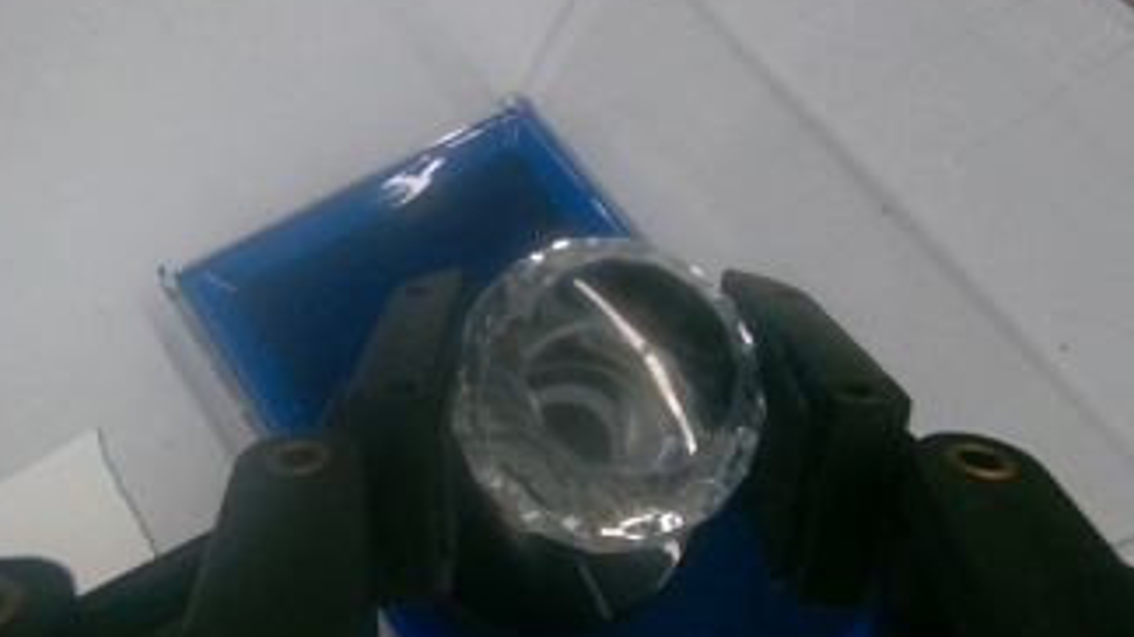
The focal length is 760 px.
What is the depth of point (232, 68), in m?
0.185
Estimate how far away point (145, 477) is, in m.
0.143
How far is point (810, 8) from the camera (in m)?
0.225
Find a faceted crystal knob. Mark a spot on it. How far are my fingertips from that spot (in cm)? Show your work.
Where the fingertips would meet: pixel (590, 359), depth ≈ 11.2 cm
Faceted crystal knob: pixel (628, 481), depth ≈ 8.5 cm
Forward = object depth − fingertip depth = 8.5 − 11.2 = -2.7 cm
Right of the fingertips ≈ 0.2 cm
Down from the fingertips ≈ 1.2 cm
Total distance = √(forward² + right² + down²) = √((-2.7)² + 0.2² + 1.2²) = 3.0 cm
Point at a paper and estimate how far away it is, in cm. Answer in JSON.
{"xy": [54, 516], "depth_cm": 13.8}
